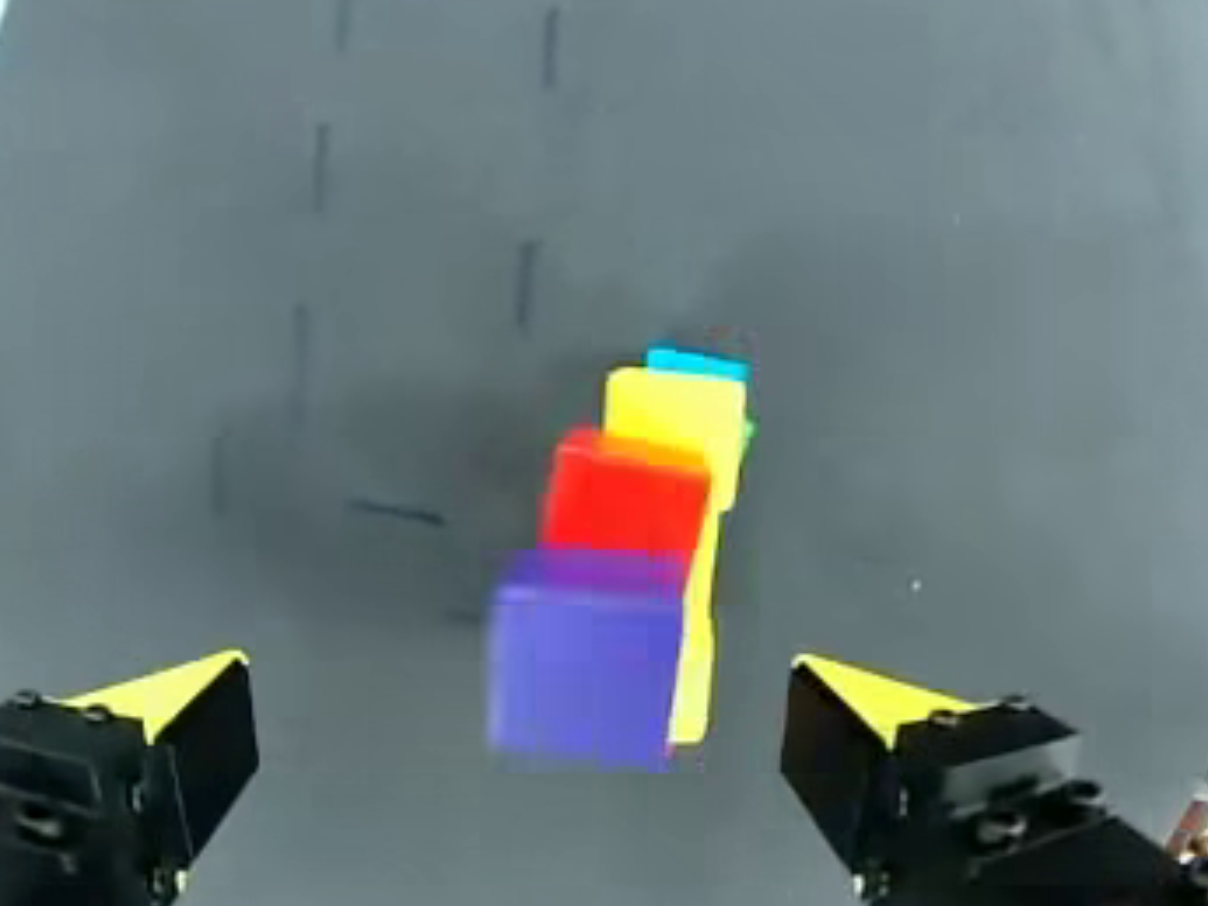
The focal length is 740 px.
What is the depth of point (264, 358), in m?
0.273
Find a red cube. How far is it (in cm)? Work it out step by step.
Pixel: (625, 494)
Endpoints: (549, 485), (706, 502)
Apparent size = sqrt((706 - 549)^2 + (502 - 485)^2) = 158 px
Actual size: about 3.0 cm
Depth = focal length * actual size / apparent size = 740 * 3.0 / 158 = 14.1 cm
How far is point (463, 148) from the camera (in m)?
0.256
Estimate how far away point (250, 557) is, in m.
0.280
